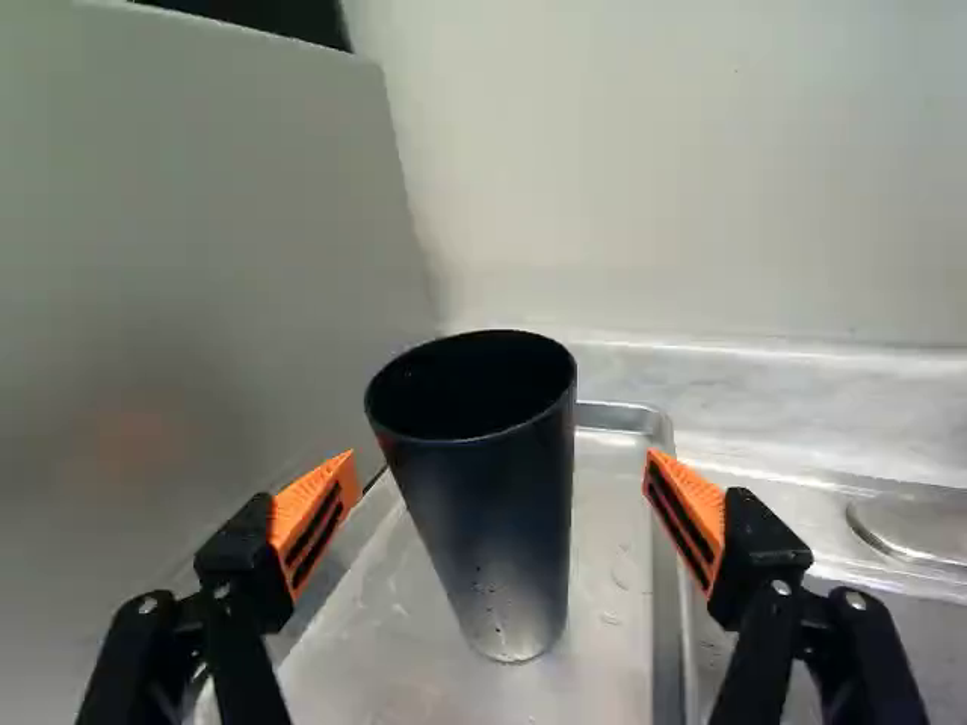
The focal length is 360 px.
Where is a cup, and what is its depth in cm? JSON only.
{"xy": [506, 515], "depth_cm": 13.6}
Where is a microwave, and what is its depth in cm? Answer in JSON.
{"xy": [198, 334], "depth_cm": 17.3}
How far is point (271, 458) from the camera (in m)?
0.217
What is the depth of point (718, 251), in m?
0.299
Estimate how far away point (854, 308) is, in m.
0.283
